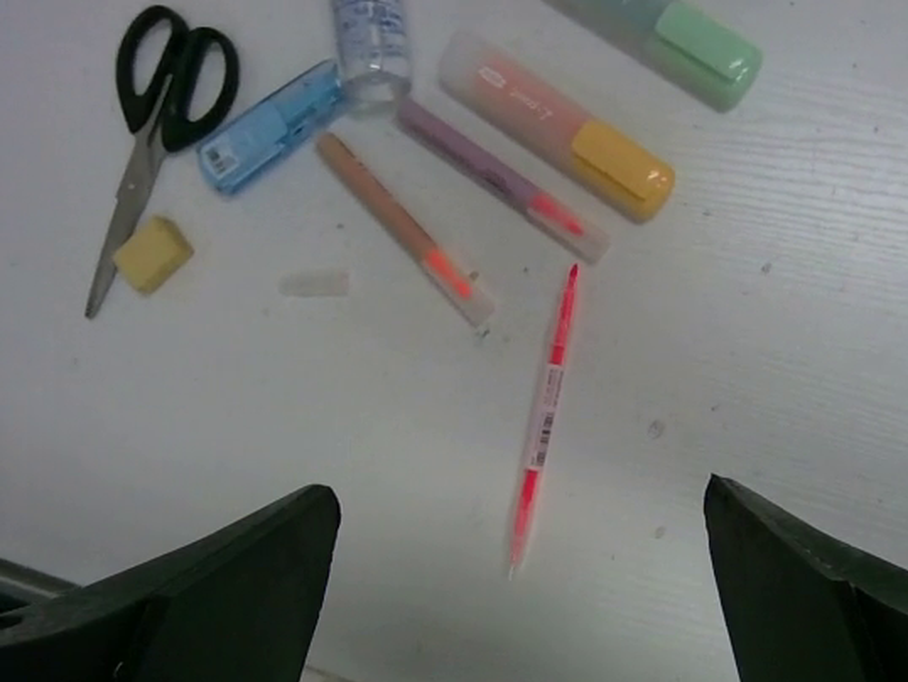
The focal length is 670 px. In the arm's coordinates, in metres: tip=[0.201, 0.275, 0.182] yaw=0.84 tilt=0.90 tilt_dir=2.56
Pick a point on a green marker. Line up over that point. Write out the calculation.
Green marker: pixel (669, 34)
Where the gripper would land: (597, 456)
Gap right in the image ~ 0.036 m
Gap up in the image ~ 0.173 m
Image right, in the arm's axes = (cos(yaw), sin(yaw)) = (cos(0.84), sin(0.84)) = (0.667, 0.745)
Image up, in the arm's axes = (-sin(yaw), cos(yaw)) = (-0.745, 0.667)
Move = gap right * image right + gap up * image up = 0.036 * (0.667, 0.745) + 0.173 * (-0.745, 0.667) = (-0.105, 0.142) m
Target = tip + move = (0.201, 0.275) + (-0.105, 0.142) = (0.096, 0.417) m
Distance to move = sqrt((-0.105)**2 + 0.142**2) = 0.177 m
Lined up before moving (within 0.02 m)? 0.177 >= 0.02, so no
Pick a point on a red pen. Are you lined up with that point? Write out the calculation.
Red pen: pixel (545, 405)
Where the gripper would land: (597, 456)
Gap right in the image ~ -0.022 m
Gap up in the image ~ 0.023 m
Image right, in the arm's axes = (cos(yaw), sin(yaw)) = (cos(0.84), sin(0.84)) = (0.667, 0.745)
Image up, in the arm's axes = (-sin(yaw), cos(yaw)) = (-0.745, 0.667)
Move = gap right * image right + gap up * image up = -0.022 * (0.667, 0.745) + 0.023 * (-0.745, 0.667) = (-0.032, -0.001) m
Target = tip + move = (0.201, 0.275) + (-0.032, -0.001) = (0.169, 0.274) m
Distance to move = sqrt((-0.032)**2 + (-0.001)**2) = 0.032 m
Lined up (within 0.02 m)? 0.032 >= 0.02, so no
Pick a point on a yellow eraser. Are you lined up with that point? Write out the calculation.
Yellow eraser: pixel (156, 252)
Where the gripper would land: (597, 456)
Gap right in the image ~ -0.209 m
Gap up in the image ~ 0.100 m
Image right, in the arm's axes = (cos(yaw), sin(yaw)) = (cos(0.84), sin(0.84)) = (0.667, 0.745)
Image up, in the arm's axes = (-sin(yaw), cos(yaw)) = (-0.745, 0.667)
Move = gap right * image right + gap up * image up = -0.209 * (0.667, 0.745) + 0.100 * (-0.745, 0.667) = (-0.214, -0.089) m
Target = tip + move = (0.201, 0.275) + (-0.214, -0.089) = (-0.013, 0.186) m
Distance to move = sqrt((-0.214)**2 + (-0.089)**2) = 0.232 m
Lined up (within 0.02 m)? 0.232 >= 0.02, so no
